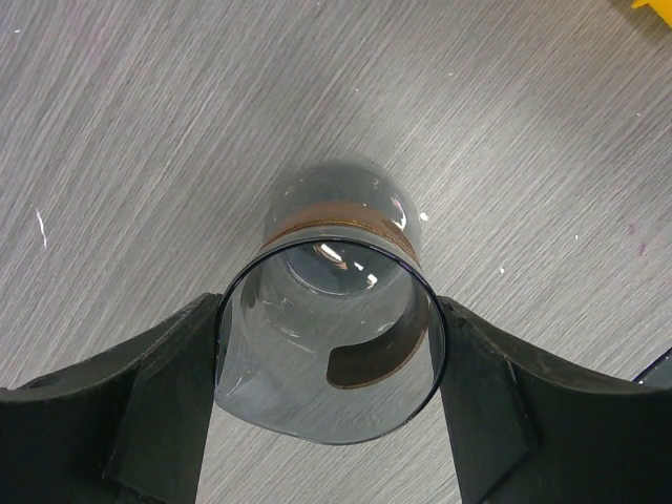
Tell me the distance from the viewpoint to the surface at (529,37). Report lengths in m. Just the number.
0.224

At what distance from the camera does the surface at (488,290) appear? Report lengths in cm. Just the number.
26.6

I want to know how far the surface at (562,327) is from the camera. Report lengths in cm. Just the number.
27.3

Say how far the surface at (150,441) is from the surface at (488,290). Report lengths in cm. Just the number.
22.7

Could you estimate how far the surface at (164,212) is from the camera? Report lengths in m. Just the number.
0.254

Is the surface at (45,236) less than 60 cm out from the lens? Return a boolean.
True

